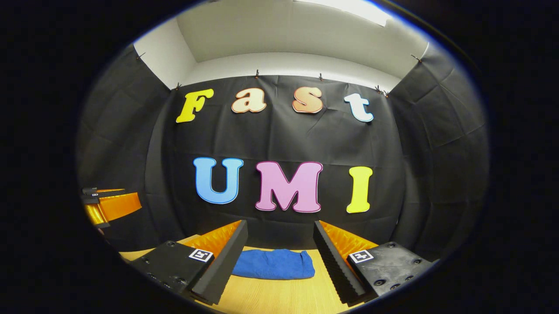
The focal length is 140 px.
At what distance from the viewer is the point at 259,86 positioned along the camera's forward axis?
2.841ft

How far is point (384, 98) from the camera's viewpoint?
863 mm

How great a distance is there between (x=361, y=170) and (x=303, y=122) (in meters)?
0.47

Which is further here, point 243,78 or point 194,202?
point 243,78

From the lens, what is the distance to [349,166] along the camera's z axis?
72.5cm

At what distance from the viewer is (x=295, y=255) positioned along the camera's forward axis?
58.9 cm

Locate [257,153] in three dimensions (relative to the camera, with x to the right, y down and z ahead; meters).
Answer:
(-0.128, -0.043, 0.761)

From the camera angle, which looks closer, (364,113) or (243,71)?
(364,113)

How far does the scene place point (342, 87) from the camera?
0.89m

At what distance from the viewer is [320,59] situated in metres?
1.26

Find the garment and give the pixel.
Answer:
(275, 263)

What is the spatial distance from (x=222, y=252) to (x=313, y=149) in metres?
0.73

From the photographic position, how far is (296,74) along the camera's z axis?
3.524 feet

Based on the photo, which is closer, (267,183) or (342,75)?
(267,183)

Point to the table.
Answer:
[279,298]

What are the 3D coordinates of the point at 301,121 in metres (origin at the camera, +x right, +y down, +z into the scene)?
(0.129, -0.266, 0.795)

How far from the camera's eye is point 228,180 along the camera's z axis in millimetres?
739

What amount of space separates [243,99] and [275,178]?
63.1cm

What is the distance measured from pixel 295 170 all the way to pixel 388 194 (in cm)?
65.7
